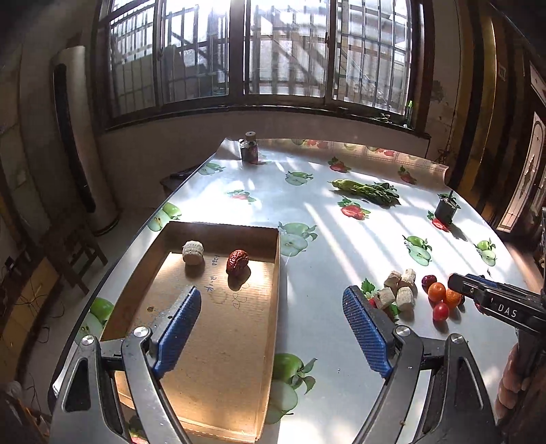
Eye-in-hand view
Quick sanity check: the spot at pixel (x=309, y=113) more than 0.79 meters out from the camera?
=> Yes
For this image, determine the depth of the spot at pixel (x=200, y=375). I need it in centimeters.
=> Around 18.9 centimeters
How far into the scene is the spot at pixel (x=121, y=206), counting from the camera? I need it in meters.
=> Around 1.737 meters
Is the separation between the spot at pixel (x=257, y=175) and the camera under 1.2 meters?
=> Yes
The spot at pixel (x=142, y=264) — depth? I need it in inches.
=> Around 10.9 inches
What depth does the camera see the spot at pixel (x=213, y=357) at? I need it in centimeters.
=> Around 20.9 centimeters
